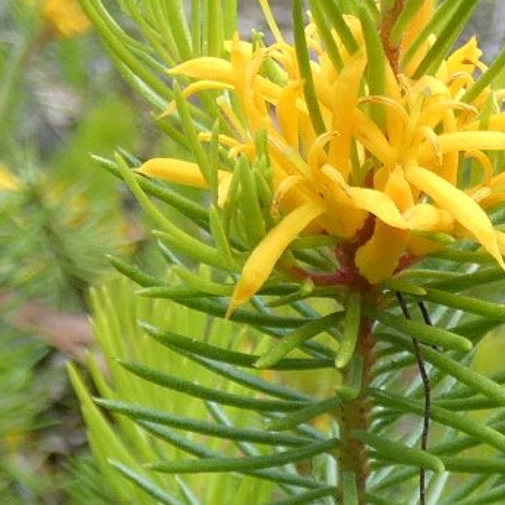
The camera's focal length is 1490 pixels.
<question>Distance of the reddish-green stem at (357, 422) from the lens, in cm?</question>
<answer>13.2 cm.</answer>
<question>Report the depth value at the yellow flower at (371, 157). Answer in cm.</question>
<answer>12.2 cm.</answer>
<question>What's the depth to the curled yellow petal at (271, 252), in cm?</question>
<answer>11.2 cm.</answer>
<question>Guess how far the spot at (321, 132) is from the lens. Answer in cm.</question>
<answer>11.7 cm.</answer>
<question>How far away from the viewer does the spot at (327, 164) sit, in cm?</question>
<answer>11.8 cm.</answer>
